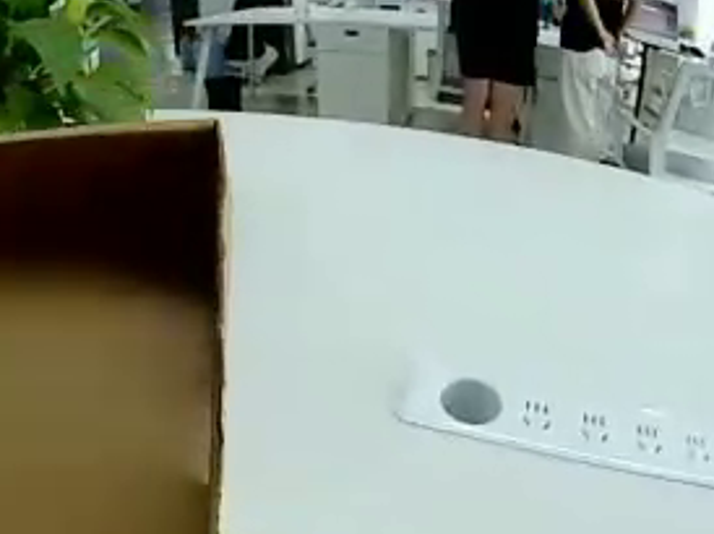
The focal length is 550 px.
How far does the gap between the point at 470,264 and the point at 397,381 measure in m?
0.180

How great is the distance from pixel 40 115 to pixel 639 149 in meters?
2.421

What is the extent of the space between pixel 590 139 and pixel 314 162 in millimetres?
2156

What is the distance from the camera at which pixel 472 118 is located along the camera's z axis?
8.460 ft

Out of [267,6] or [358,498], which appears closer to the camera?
[358,498]

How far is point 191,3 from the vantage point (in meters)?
4.914

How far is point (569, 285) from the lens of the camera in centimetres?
48.4

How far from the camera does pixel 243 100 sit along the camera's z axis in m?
4.017

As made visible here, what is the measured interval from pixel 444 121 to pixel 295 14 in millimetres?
1220

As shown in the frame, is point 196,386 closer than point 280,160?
Yes

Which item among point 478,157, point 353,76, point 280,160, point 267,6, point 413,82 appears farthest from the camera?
point 267,6

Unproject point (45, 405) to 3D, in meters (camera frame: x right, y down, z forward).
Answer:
(-0.090, 0.041, 0.139)

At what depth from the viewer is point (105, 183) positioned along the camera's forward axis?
0.148 meters

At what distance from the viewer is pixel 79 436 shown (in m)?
0.137

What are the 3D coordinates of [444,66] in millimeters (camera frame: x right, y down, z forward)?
(497, -1028, 2731)

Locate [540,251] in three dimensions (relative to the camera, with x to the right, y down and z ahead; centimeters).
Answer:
(18.8, -1.7, 53.8)

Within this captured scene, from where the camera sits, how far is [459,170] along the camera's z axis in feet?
2.351

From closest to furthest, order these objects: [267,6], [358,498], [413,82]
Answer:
[358,498], [413,82], [267,6]

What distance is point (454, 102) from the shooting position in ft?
9.140

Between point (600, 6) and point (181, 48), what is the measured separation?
3.650 metres

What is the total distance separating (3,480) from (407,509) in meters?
0.205

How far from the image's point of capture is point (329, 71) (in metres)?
2.970
